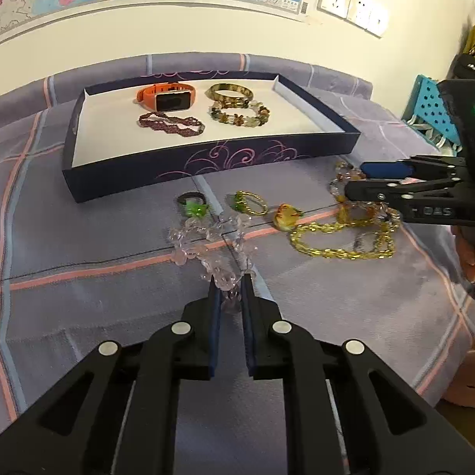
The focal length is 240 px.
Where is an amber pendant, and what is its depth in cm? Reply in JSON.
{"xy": [287, 216], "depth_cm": 16.2}
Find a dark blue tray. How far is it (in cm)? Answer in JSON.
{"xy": [211, 162], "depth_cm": 18.3}
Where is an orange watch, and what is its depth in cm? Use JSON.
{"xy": [165, 98], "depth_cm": 23.5}
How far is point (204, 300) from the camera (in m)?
0.10
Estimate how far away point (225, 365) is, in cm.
10.3
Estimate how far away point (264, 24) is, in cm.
32.5
